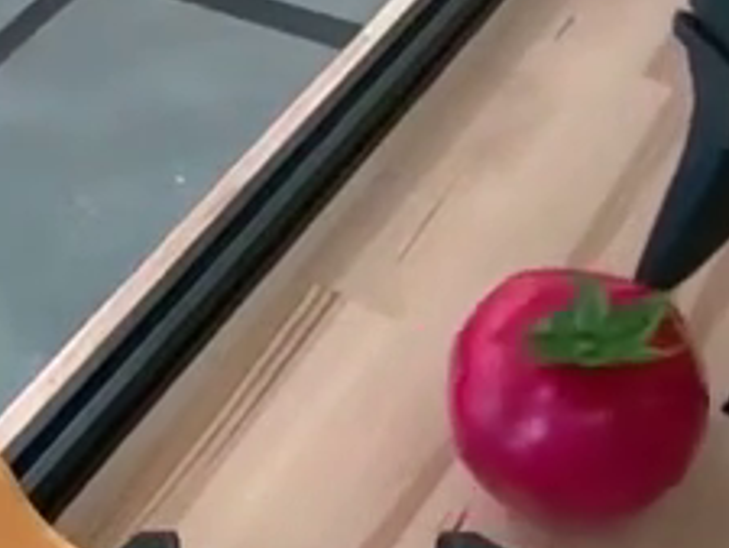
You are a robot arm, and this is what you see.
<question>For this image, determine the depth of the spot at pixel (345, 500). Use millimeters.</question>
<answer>315 millimeters</answer>
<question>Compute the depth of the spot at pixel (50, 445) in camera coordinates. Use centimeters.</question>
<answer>31.5 centimeters</answer>
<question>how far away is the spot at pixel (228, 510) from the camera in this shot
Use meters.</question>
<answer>0.315 meters</answer>
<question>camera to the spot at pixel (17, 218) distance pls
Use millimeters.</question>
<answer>1696 millimeters</answer>
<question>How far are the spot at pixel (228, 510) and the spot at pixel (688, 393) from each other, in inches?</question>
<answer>5.3 inches</answer>
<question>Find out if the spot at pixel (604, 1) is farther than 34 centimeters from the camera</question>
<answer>yes</answer>
